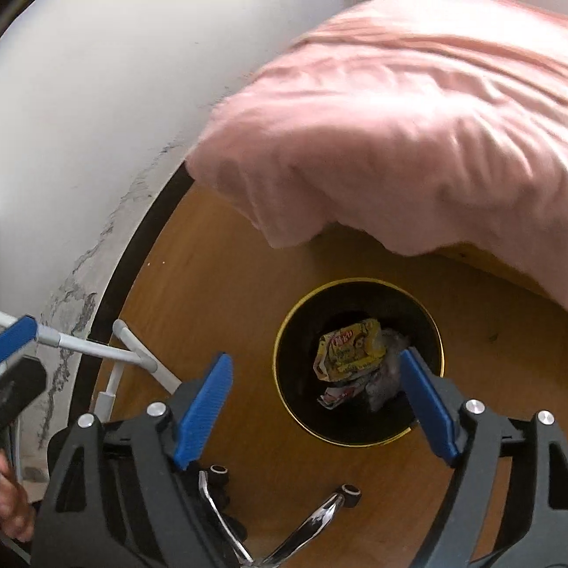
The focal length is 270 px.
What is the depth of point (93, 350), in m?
0.514
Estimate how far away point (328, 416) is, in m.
0.441
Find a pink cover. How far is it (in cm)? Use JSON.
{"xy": [508, 129], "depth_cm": 19.9}
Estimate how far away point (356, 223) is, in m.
0.375
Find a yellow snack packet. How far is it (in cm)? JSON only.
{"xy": [350, 351], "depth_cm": 51.0}
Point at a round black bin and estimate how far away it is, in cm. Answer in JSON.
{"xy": [338, 304], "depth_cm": 46.0}
